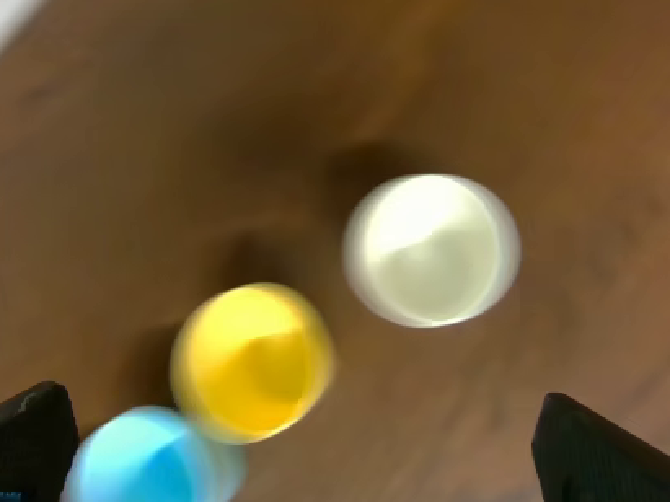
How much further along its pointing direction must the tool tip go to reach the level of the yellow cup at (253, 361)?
Roughly 16.9 centimeters.
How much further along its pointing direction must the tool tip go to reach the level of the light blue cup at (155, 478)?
Roughly 13.4 centimeters.
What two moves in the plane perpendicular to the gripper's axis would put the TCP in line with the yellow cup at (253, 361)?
To center the yellow cup at (253, 361) on the tool axis, the gripper moves 2.5 centimeters to the left and 11.4 centimeters down.
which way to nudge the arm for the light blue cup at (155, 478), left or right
That's left.
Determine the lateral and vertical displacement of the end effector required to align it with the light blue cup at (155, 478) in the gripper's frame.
Move 7.7 centimeters to the left and 16.6 centimeters down.
